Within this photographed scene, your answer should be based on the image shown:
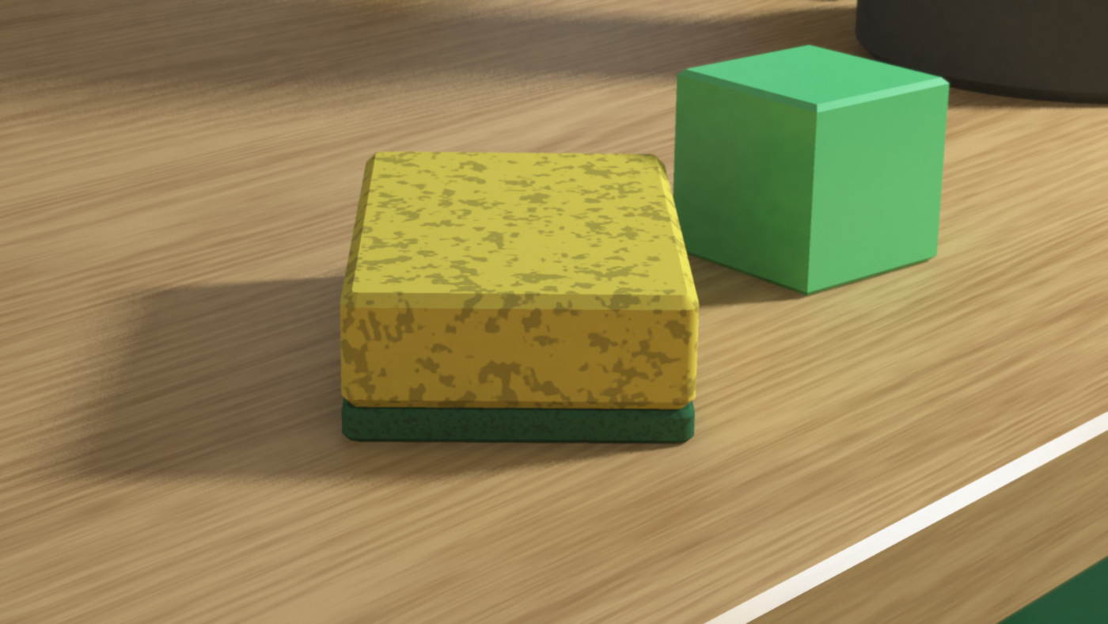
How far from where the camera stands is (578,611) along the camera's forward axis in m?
0.35

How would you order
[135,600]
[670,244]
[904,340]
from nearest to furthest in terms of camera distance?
[135,600] < [670,244] < [904,340]

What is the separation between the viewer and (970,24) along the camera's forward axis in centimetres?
64.6

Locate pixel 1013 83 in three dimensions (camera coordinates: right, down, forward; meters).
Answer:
(0.122, -0.061, 0.644)

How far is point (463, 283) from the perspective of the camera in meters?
0.41

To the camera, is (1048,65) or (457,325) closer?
(457,325)

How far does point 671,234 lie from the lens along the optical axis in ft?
1.44

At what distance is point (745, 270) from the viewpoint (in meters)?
0.50

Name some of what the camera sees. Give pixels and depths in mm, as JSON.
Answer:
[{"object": "sponge", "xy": [517, 302], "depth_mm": 404}]

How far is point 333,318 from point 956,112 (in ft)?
0.74

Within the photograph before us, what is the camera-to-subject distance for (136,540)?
37.3 centimetres

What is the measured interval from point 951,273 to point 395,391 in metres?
0.15

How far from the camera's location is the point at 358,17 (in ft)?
2.40

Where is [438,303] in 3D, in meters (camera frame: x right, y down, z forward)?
(-0.019, -0.001, 0.404)

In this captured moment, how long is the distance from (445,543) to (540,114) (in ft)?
0.87

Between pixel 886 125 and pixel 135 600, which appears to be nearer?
pixel 135 600

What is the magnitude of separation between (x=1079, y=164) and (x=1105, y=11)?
2.53 inches

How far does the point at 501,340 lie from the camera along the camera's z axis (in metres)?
0.41
